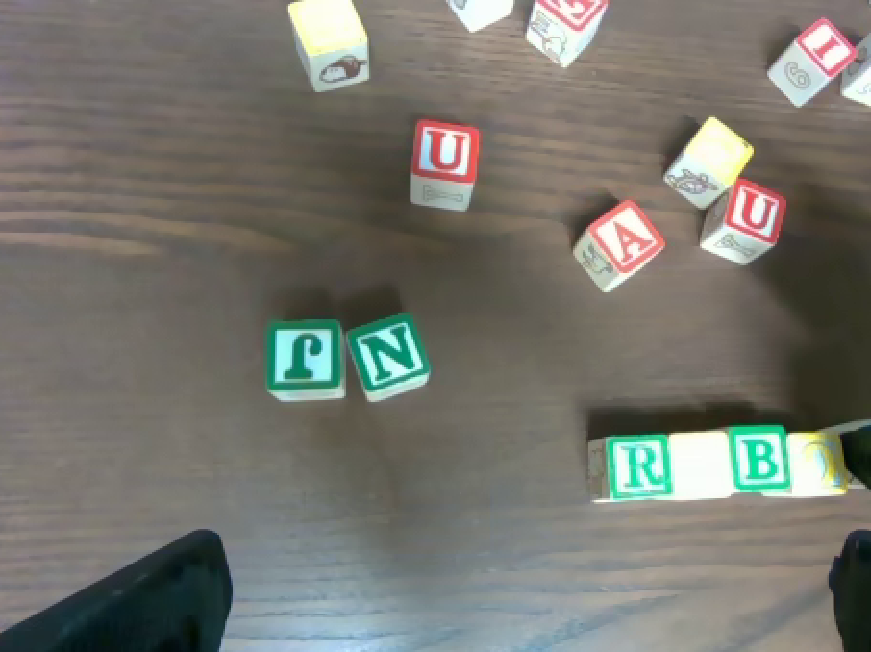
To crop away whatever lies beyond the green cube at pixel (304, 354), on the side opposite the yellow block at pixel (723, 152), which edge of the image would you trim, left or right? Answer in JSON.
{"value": "left"}

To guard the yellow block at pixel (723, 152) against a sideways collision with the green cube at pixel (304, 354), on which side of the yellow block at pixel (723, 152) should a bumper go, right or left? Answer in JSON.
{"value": "left"}

